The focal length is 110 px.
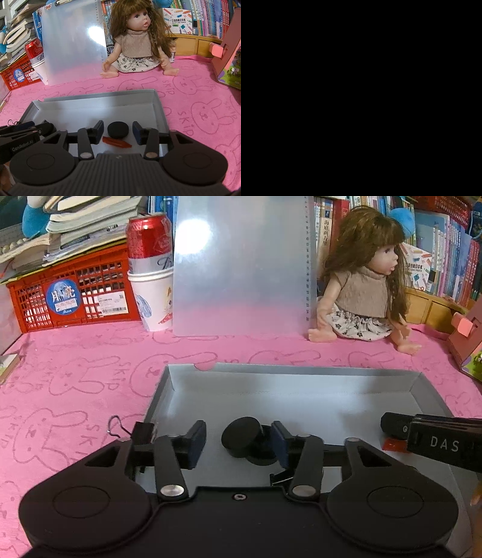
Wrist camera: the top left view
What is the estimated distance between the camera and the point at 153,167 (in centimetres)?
4.5

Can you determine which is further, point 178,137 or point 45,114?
point 45,114

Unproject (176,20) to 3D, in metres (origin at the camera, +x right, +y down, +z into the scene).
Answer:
(0.202, -0.265, 0.291)

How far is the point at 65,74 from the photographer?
1.121 feet

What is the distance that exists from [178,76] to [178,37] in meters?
0.171

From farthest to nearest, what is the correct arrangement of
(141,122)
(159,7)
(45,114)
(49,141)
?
(159,7), (45,114), (141,122), (49,141)

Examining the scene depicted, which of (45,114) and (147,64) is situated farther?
(147,64)

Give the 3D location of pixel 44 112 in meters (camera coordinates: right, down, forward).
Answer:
(-0.189, 0.042, 0.237)

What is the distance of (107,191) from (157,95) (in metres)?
0.171

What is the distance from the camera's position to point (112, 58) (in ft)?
1.052

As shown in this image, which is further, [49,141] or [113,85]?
[113,85]

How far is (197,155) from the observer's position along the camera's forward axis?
0.046 metres

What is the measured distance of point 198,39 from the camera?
310mm

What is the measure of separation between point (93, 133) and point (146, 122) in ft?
0.355

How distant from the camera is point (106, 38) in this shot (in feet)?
1.070

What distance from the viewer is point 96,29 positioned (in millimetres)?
307

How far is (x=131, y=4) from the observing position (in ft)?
0.670

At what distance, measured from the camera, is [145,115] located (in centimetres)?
19.1

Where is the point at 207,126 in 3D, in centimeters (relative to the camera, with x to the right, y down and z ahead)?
(15.9, 5.6, 15.1)

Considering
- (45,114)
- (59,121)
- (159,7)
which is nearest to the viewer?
(59,121)

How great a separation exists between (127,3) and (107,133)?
29.1 centimetres

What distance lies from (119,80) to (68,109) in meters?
0.153

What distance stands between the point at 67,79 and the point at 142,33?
0.898ft
